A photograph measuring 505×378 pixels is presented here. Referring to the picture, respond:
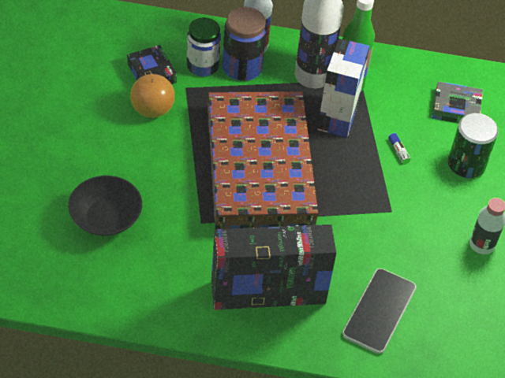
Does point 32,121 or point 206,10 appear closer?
point 32,121

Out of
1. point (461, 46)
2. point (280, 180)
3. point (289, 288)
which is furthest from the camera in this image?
point (461, 46)

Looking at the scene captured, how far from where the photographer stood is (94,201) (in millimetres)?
2131

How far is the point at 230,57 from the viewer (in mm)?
2297

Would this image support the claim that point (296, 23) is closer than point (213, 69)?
No

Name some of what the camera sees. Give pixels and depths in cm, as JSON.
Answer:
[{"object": "box", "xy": [342, 87], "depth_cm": 216.6}, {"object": "can", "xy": [473, 145], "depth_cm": 214.8}]

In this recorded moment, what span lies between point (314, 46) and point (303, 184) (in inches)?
11.51

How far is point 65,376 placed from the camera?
9.728 ft

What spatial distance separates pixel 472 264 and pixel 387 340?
23.5cm

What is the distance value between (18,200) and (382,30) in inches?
76.34

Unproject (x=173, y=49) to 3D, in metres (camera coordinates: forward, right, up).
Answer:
(2.385, -0.160, 0.283)

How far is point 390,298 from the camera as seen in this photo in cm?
204.1

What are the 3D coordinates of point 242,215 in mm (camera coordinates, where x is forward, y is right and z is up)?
(2082, -17, -47)

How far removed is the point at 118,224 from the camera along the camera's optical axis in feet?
6.908

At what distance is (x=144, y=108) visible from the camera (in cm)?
222.2

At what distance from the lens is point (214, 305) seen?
2.003 m

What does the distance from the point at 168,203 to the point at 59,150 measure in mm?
238

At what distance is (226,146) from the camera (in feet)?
7.126
